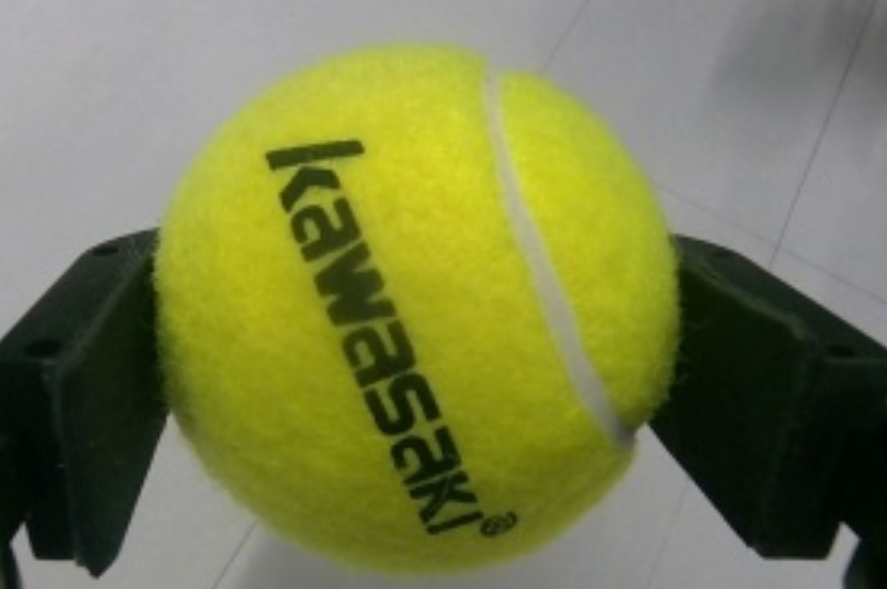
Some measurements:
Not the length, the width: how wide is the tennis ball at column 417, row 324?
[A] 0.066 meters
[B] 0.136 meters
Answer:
A
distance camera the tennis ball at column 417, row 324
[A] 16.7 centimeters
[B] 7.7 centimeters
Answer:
B
